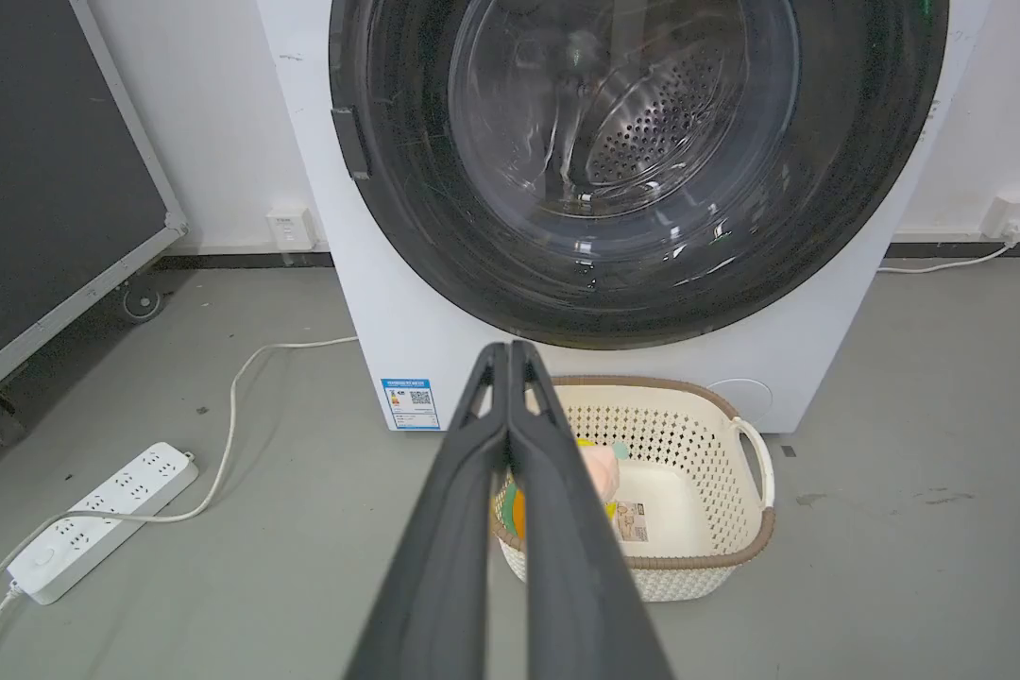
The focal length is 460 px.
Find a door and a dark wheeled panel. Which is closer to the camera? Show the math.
Door: at (392, 207), depth ~ 44.4 cm
Dark wheeled panel: at (25, 199), depth ~ 75.1 cm
Comparison: 44.4 < 75.1
Closer to the camera: door
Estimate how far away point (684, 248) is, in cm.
47.5
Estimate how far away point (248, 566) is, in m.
0.594
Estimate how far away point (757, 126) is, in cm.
43.3
